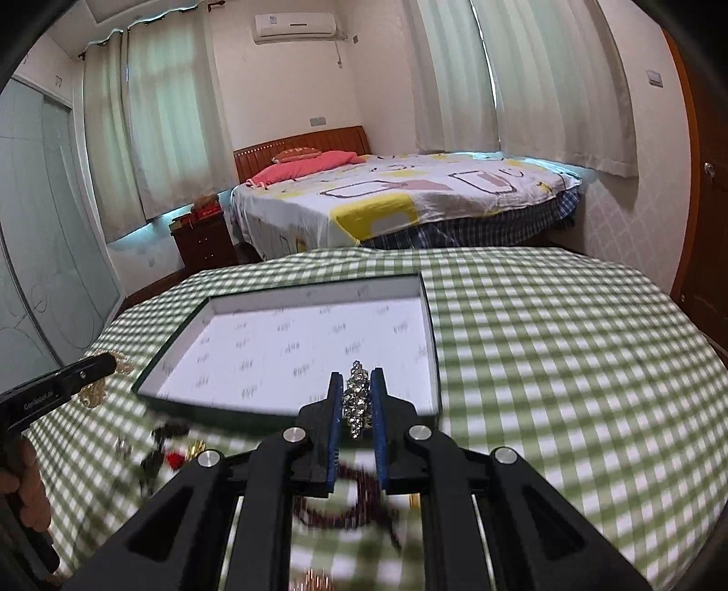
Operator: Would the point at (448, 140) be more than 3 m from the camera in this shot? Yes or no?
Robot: no
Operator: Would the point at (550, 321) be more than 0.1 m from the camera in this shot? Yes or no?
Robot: yes
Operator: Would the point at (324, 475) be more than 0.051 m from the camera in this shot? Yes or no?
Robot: yes
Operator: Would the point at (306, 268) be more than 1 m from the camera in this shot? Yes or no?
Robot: no
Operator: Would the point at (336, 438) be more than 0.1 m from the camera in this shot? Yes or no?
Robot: no
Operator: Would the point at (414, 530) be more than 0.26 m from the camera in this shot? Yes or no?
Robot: no
